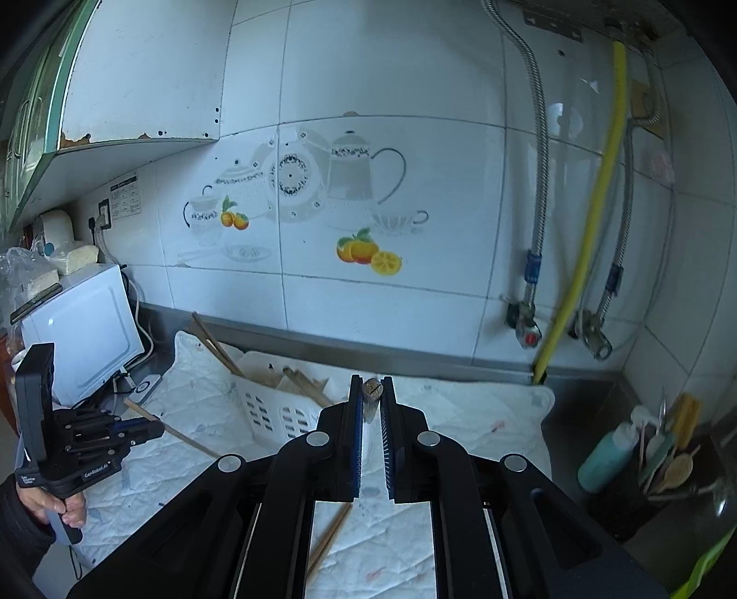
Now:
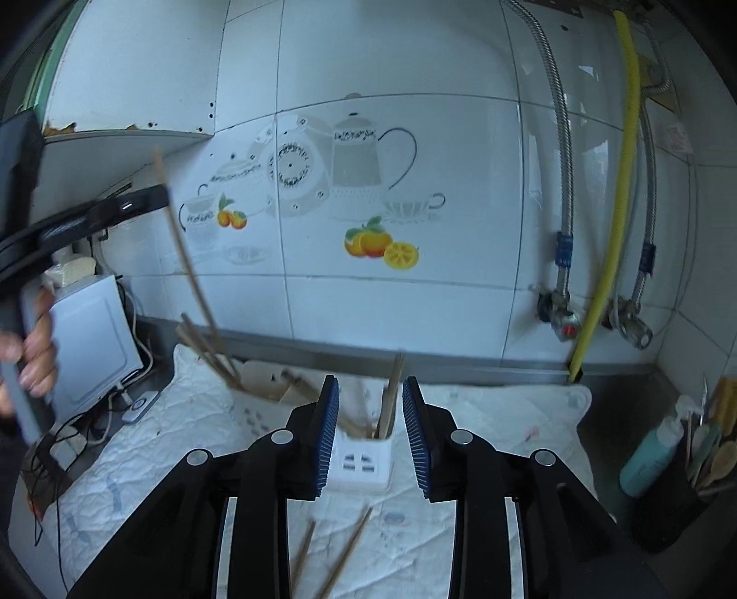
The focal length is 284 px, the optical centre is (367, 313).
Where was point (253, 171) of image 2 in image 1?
[255, 177]
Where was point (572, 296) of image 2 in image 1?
[538, 308]
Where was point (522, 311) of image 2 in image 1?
[492, 317]
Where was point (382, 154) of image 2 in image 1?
[373, 171]
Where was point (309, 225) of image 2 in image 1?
[305, 231]
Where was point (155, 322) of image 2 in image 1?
[157, 309]
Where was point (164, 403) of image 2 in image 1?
[166, 386]
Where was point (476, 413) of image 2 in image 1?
[447, 404]
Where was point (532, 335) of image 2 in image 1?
[501, 339]
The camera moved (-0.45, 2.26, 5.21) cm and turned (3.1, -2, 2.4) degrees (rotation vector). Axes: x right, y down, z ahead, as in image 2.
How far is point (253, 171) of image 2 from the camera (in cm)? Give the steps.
Match in image 1: (255, 177)
Lens distortion: too large to triangulate
Depth by eye ~ 36.1 cm
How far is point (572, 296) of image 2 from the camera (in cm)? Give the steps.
Match in image 1: (538, 308)
Lens distortion: too large to triangulate
Depth by eye ~ 31.6 cm
